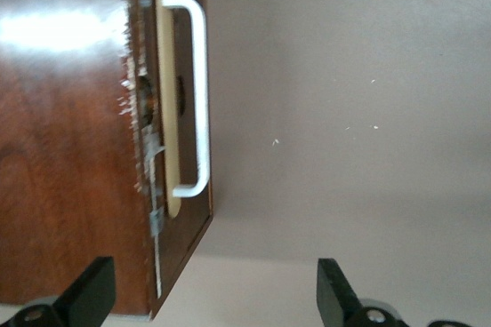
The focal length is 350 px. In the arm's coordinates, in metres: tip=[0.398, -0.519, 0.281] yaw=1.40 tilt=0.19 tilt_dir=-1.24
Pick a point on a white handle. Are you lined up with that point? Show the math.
White handle: pixel (173, 1)
Where the gripper would land: (267, 154)
Offset right in the picture ≈ -0.060 m
Offset up in the picture ≈ 0.157 m
Picture right, in the arm's axes = (cos(yaw), sin(yaw)) = (cos(1.40), sin(1.40)) = (0.170, 0.985)
Picture up, in the arm's axes = (-sin(yaw), cos(yaw)) = (-0.985, 0.170)
Move = offset right × picture right + offset up × picture up = -0.060 × (0.170, 0.985) + 0.157 × (-0.985, 0.170) = (-0.165, -0.032) m
Goal = tip + move = (0.398, -0.519) + (-0.165, -0.032) = (0.233, -0.551) m
Distance to move = √((-0.165)² + (-0.032)²) = 0.168 m
Lined up (within 0.02 m)? 0.168 ≥ 0.02, so no
